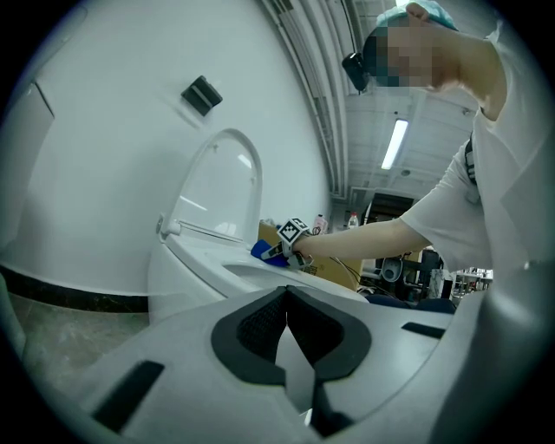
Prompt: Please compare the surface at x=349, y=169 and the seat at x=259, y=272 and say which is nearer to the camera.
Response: seat at x=259, y=272

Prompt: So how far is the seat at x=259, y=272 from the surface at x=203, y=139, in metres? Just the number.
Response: 0.69

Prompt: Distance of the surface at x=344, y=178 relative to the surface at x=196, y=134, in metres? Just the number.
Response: 3.19

